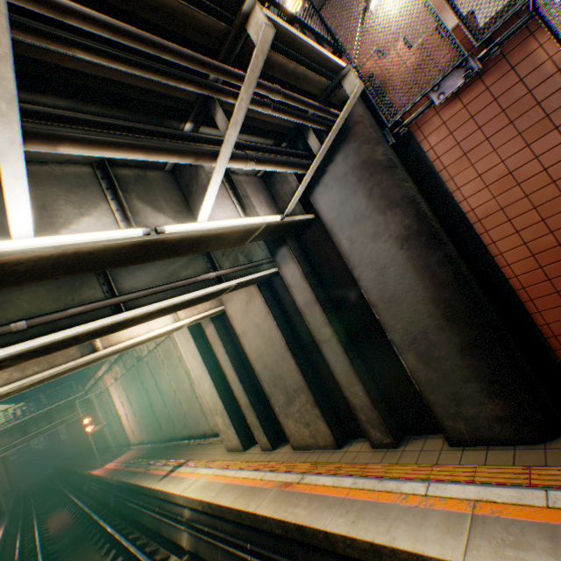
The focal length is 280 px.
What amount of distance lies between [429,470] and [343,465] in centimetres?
180

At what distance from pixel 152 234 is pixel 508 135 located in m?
4.75

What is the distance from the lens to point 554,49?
3.30 m

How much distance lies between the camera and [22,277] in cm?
271

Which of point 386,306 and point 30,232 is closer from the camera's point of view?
point 30,232

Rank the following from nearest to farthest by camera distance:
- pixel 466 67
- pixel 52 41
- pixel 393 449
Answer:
1. pixel 52 41
2. pixel 466 67
3. pixel 393 449

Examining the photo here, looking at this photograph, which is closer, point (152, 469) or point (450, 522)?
point (450, 522)

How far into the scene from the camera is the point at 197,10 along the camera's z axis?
259cm

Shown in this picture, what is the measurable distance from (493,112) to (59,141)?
5.01 meters

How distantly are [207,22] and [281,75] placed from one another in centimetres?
118

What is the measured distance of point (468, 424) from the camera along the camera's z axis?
4328 millimetres

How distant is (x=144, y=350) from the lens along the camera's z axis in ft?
49.0

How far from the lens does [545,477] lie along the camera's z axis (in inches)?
130

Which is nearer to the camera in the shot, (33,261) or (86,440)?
(33,261)

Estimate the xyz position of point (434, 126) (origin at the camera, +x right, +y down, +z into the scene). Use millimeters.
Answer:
(2318, -2318, 4227)

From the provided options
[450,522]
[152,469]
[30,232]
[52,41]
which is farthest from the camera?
[152,469]

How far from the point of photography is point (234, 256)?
19.7 ft

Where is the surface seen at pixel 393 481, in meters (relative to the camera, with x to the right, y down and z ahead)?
(1.80, 3.21, 4.48)

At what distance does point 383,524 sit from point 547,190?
194 inches

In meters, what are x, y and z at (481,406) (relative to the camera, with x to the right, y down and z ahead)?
(2.98, 1.86, 4.15)

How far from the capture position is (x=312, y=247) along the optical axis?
590 cm

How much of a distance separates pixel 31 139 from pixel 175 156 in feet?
3.92

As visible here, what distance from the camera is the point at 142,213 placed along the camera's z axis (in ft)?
11.4
